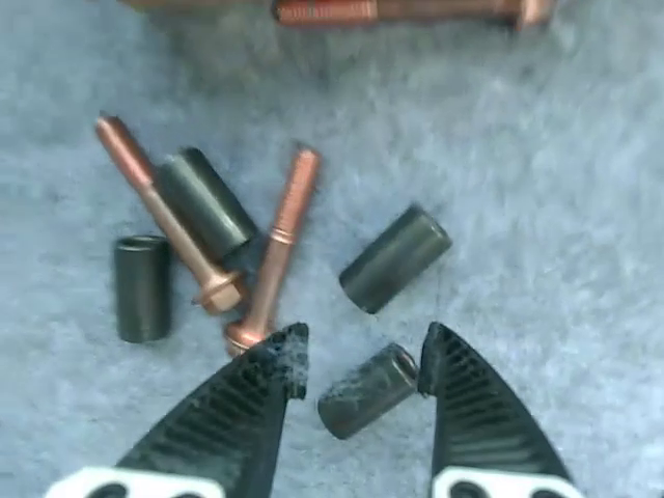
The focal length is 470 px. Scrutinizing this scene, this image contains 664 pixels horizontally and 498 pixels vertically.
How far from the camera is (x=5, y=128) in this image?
0.163m

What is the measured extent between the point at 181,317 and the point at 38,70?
3.80 inches

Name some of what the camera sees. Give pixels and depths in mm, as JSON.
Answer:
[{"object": "black sleeve", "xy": [367, 389], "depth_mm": 153}]

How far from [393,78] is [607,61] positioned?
6.0 centimetres

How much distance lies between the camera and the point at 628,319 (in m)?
0.150

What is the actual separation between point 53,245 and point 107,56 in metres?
0.071

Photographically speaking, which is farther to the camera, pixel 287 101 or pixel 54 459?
pixel 54 459

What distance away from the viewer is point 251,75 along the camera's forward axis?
147mm

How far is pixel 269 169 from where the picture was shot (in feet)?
0.504

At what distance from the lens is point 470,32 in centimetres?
13.6

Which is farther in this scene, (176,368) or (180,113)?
(176,368)

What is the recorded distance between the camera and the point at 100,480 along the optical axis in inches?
2.71

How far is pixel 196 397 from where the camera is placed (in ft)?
0.307

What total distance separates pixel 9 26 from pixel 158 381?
134 mm

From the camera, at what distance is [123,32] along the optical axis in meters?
0.150

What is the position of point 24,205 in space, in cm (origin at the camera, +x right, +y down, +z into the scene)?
(-11.6, -1.6, 17.0)

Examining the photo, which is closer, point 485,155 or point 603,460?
point 485,155

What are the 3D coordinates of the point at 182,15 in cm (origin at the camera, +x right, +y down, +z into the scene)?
(-5.0, -7.3, 14.6)
